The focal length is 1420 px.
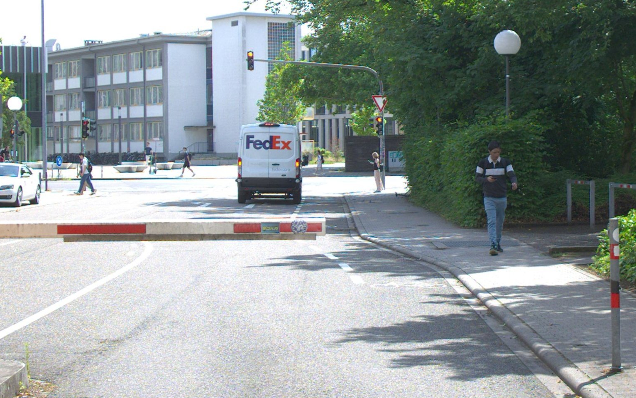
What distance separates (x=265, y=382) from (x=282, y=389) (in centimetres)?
34

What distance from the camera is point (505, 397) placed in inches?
357

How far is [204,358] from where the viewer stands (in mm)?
10798

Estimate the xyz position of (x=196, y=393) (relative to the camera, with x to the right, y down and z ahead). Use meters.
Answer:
(-0.78, 1.24, 9.17)

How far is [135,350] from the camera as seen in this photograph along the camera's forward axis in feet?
36.8

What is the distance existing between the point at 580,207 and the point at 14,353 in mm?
18231

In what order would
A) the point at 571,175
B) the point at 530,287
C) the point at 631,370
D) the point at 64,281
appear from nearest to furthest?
the point at 631,370 < the point at 530,287 < the point at 64,281 < the point at 571,175

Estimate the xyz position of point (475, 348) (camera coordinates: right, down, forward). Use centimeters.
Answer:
(127, 119, 1146)

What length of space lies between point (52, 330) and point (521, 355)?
4146 mm

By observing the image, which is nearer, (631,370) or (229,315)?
(631,370)

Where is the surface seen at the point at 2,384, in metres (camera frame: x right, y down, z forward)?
(-1.91, 1.12, 8.64)

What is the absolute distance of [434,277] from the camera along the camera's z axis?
59.1ft

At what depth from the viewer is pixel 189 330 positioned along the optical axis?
41.7ft

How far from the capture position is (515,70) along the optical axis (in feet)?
110

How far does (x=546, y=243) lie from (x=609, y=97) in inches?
366

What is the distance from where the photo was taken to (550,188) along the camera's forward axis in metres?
27.9

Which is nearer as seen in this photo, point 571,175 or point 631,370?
point 631,370

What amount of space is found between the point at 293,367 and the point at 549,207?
18.4 m

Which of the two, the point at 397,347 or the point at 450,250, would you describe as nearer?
the point at 397,347

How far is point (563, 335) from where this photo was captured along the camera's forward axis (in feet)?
38.6

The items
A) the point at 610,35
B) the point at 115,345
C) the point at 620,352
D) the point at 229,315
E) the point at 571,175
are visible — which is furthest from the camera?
the point at 571,175

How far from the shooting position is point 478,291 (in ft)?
52.9

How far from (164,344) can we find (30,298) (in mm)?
4202
